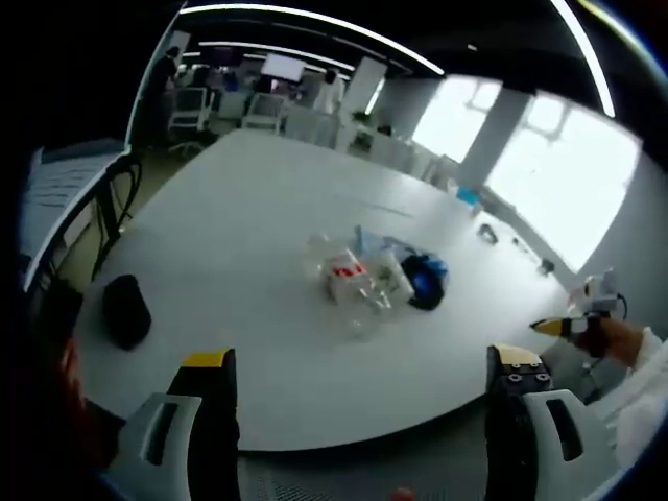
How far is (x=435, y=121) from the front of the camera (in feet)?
11.506

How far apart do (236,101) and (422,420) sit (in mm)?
5336

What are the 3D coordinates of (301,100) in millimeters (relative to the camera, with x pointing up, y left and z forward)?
(1859, 647, 2111)

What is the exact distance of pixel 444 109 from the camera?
3287 mm

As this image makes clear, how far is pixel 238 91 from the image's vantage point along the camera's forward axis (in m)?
3.201

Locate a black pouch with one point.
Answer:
(125, 312)

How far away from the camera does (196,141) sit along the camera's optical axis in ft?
6.400

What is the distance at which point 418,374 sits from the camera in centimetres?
27.4

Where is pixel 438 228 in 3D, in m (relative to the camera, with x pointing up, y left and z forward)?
(0.104, -0.303, 0.763)

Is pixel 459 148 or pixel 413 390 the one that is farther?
pixel 459 148

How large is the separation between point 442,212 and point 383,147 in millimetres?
946

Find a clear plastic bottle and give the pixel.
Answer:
(332, 273)

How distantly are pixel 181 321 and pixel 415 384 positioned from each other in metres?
0.313

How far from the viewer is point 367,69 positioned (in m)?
4.046

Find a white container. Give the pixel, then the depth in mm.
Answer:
(391, 280), 329 mm

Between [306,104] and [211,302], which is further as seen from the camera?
[306,104]

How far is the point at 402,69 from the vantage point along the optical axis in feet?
13.236

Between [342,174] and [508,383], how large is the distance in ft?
2.675

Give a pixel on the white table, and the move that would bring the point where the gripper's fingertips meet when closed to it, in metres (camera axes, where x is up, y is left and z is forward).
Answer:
[240,220], offset (0.118, 0.214, 0.251)

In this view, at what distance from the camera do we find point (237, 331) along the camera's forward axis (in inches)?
8.86

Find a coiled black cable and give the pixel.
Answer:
(424,283)

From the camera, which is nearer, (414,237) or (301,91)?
(414,237)
